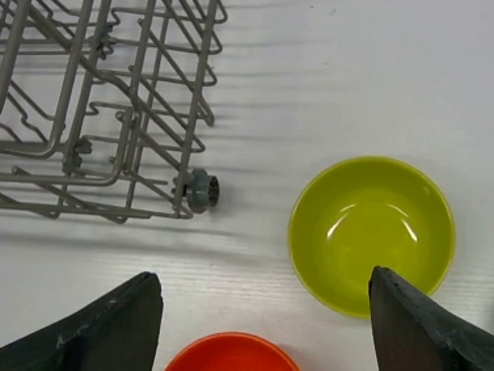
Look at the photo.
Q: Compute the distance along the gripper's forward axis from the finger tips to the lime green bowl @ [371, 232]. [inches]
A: about 6.4 inches
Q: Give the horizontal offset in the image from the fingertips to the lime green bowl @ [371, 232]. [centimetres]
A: 7.4 centimetres right
